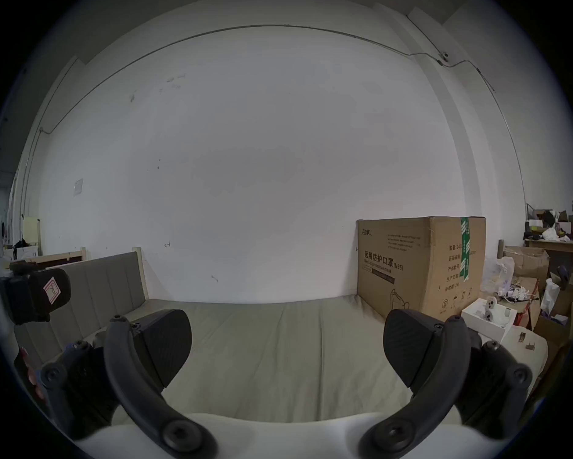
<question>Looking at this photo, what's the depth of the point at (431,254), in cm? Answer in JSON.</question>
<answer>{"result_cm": 46.4}</answer>
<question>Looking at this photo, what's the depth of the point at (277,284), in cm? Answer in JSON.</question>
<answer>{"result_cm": 103.2}</answer>
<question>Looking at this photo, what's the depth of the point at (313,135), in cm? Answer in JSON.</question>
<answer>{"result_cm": 102.8}</answer>
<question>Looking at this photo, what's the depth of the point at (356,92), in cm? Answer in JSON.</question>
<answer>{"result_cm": 103.7}</answer>
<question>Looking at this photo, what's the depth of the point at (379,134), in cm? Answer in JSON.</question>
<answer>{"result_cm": 105.7}</answer>
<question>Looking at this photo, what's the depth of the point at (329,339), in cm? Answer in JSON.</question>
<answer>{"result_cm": 61.3}</answer>
